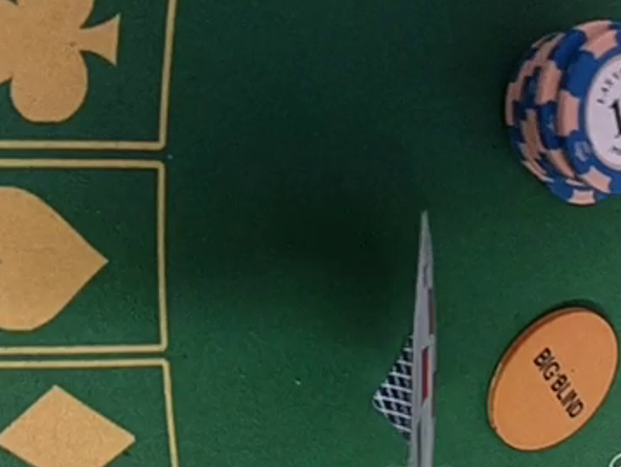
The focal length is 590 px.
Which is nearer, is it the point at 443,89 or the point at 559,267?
the point at 443,89

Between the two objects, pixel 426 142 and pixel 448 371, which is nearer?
pixel 426 142

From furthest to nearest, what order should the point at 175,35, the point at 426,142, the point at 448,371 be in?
1. the point at 448,371
2. the point at 426,142
3. the point at 175,35

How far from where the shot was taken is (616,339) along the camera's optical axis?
0.563ft

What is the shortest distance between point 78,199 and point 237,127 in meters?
0.037

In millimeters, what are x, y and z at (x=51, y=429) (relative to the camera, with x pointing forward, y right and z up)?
(128, -63, -47)

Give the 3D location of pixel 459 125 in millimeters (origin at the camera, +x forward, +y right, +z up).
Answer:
(135, 35, 26)

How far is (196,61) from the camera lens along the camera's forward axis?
115 millimetres

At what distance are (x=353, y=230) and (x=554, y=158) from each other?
0.049 metres

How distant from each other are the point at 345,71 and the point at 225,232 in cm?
4.3

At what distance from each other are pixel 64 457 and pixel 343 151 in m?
0.100

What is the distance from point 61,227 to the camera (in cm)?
11.6

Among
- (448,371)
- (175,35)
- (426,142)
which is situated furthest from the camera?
(448,371)

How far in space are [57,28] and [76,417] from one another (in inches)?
3.37

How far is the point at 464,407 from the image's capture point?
16.0 cm

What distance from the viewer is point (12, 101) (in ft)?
0.350

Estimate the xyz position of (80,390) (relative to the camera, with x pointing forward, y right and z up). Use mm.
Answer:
(127, -54, -36)

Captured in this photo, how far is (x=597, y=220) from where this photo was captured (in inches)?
6.13

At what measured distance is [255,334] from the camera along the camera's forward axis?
0.135 meters

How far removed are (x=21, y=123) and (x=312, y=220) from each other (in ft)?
0.216

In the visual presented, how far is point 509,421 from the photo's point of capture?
6.42 inches

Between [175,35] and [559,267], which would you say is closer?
[175,35]

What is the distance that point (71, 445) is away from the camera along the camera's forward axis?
0.130m
